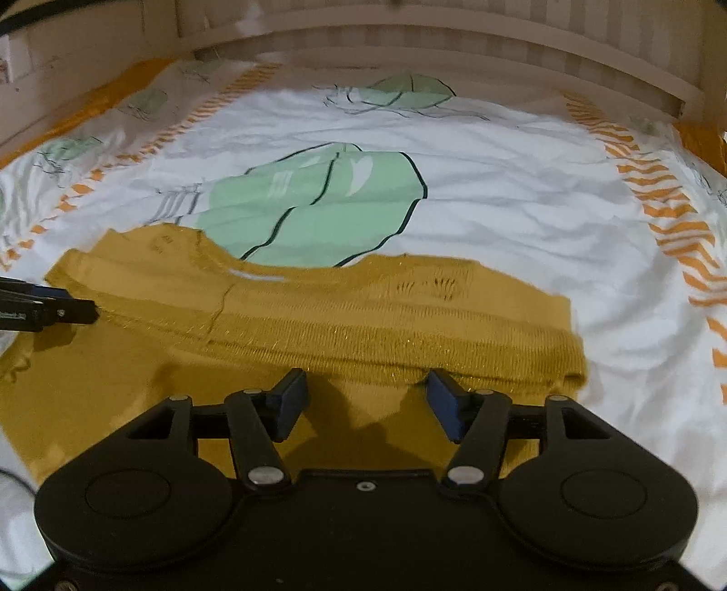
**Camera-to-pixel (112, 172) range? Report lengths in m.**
About 0.393 metres from the camera.

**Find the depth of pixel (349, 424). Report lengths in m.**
Somewhere near 0.130 metres.

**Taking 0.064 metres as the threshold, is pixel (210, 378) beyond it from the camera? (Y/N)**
Y

